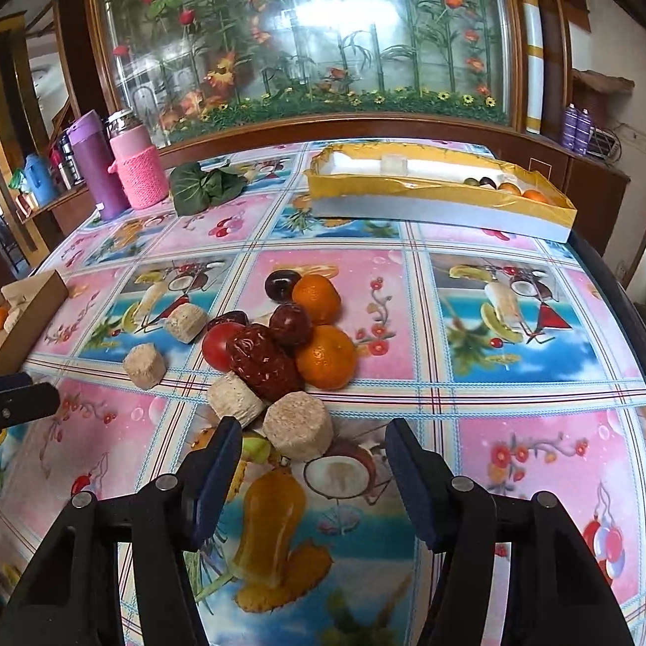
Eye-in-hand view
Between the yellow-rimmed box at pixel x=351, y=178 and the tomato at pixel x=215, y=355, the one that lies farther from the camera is the yellow-rimmed box.
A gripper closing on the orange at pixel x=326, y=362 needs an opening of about 29 mm.
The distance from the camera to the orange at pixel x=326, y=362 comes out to 148 mm.
